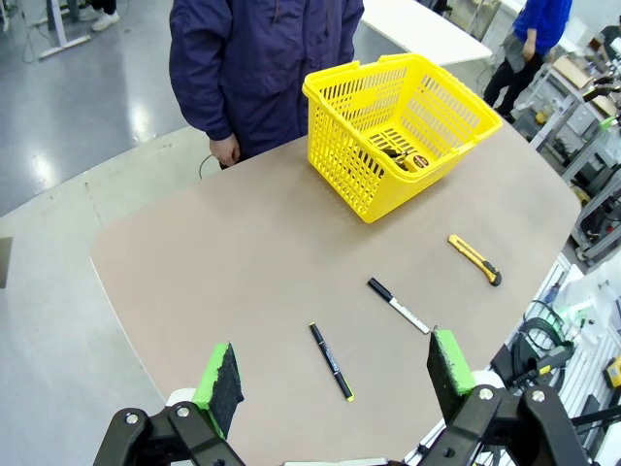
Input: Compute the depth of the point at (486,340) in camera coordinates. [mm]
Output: about 596mm
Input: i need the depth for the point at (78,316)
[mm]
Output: about 1272mm
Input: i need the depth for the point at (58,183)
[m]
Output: about 1.53m
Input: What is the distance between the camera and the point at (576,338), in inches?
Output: about 32in
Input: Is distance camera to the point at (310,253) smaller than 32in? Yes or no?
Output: yes
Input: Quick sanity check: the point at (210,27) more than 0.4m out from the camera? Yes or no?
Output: yes
